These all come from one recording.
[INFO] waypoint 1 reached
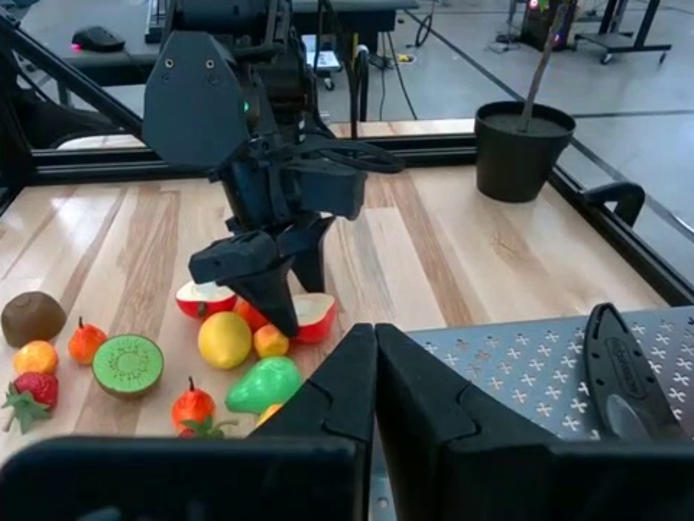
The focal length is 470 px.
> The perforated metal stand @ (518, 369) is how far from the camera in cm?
~22.5 cm.
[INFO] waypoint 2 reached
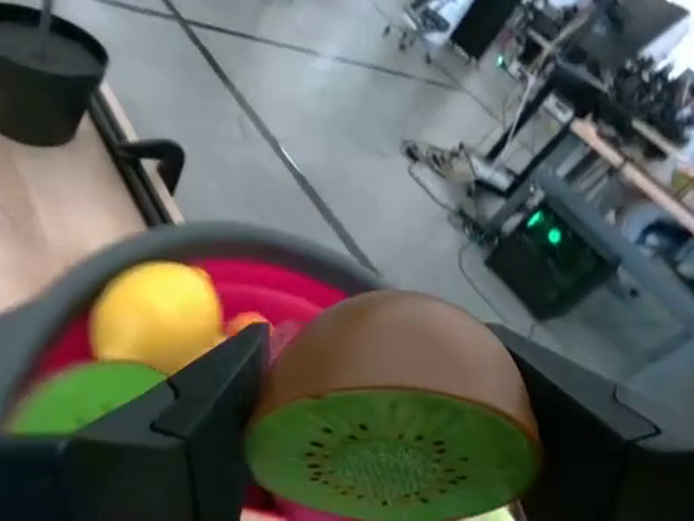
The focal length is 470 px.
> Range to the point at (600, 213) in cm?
~261.1 cm.
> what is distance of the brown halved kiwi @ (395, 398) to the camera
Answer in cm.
~6.8 cm.
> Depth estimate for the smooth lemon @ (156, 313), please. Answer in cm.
~15.6 cm.
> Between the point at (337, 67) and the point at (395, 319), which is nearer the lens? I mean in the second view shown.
The point at (395, 319).
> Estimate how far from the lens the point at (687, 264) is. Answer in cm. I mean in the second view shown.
~257.4 cm.
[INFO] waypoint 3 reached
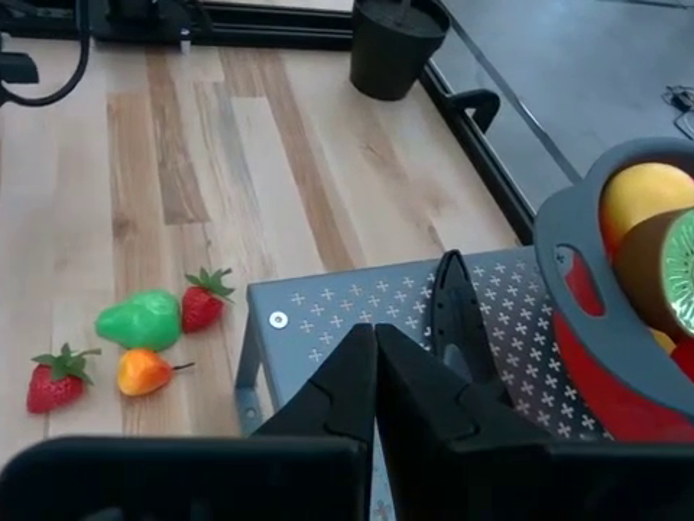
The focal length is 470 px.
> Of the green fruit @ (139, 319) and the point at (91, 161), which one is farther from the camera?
The point at (91, 161).
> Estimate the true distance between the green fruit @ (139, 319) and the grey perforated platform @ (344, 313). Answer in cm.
~17.6 cm.
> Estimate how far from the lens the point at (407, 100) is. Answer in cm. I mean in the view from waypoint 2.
~415.7 cm.
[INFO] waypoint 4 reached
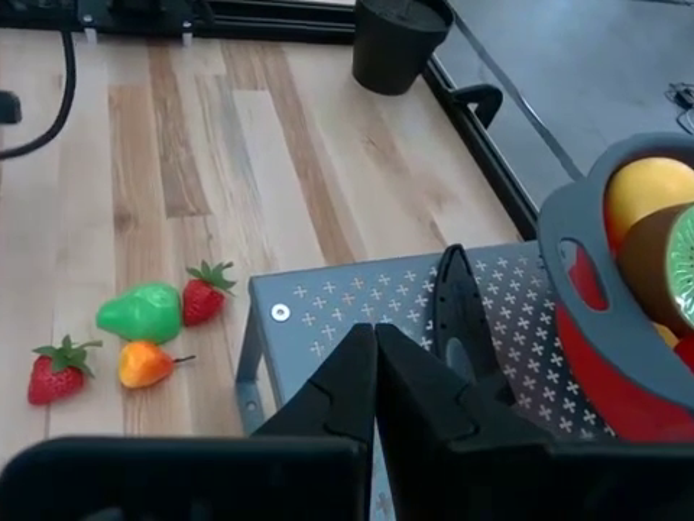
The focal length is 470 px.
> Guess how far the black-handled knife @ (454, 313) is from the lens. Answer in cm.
~24.2 cm.
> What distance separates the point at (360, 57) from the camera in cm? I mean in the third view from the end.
~436.1 cm.
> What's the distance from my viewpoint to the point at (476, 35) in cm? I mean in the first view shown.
~507.7 cm.
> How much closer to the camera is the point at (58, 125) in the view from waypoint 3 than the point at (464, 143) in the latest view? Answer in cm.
13.7 cm.
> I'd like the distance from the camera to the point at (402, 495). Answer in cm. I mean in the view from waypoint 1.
~8.0 cm.
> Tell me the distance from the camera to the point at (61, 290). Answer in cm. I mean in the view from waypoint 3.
~35.3 cm.
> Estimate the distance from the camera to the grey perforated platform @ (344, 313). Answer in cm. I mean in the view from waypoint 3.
~24.3 cm.
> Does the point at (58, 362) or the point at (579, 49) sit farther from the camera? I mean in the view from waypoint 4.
The point at (579, 49).
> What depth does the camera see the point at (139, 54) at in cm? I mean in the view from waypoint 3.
~54.8 cm.
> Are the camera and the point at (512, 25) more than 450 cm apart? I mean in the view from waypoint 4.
No.
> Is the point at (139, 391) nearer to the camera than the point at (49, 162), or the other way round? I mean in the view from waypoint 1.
The point at (139, 391).
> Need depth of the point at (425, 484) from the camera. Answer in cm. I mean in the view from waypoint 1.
~6.7 cm.
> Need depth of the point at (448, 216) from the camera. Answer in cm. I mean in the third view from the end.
~296.7 cm.
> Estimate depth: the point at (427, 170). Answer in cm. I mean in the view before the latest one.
~54.8 cm.
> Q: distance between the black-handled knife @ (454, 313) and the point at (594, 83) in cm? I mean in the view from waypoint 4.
~296.3 cm.
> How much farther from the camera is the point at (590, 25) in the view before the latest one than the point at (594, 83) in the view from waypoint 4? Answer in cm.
55.0 cm.
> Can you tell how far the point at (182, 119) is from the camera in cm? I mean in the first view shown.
~26.8 cm.
